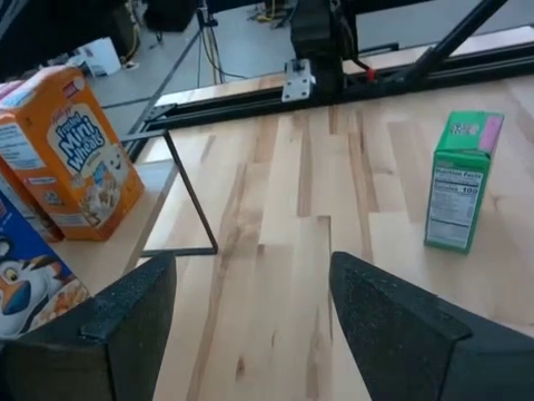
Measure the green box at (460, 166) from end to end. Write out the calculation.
Real size ≈ 13.5 cm
Opposite edges: (440, 247), (475, 112)
Apparent size = √((475 - 440)² + (247 - 112)²) = 139 px
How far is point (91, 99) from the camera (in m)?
0.28
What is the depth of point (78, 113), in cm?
27.1
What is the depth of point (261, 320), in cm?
37.3
